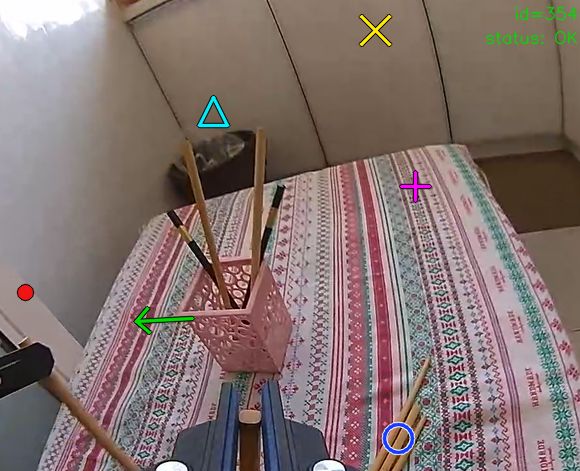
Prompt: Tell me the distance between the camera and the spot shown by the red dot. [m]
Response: 0.423 m.

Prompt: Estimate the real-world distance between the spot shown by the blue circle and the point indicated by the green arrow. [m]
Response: 0.389 m.

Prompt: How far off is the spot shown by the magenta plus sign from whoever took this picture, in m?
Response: 0.568 m.

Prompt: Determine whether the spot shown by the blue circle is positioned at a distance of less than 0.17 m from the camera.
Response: Nope.

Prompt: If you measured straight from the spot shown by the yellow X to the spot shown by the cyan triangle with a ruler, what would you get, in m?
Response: 0.531 m.

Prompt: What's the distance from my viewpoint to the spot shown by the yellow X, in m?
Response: 0.948 m.

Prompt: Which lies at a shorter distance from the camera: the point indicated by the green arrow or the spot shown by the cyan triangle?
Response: The point indicated by the green arrow.

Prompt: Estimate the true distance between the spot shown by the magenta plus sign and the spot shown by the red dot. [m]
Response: 0.565 m.

